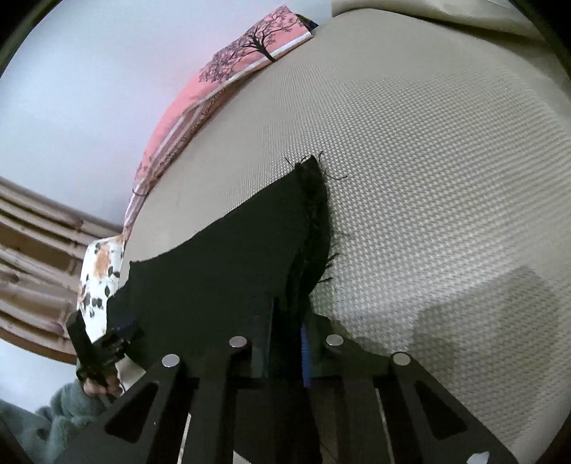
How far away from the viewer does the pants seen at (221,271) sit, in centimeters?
Looks like 18.1 cm.
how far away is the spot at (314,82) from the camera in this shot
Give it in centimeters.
I'd say 18.4 cm.
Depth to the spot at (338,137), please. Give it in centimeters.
Approximately 14.0 cm.
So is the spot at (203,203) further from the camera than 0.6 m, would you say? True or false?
False.
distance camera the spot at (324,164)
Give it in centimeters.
It's roughly 14.1 cm from the lens.
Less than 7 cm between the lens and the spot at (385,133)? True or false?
False.
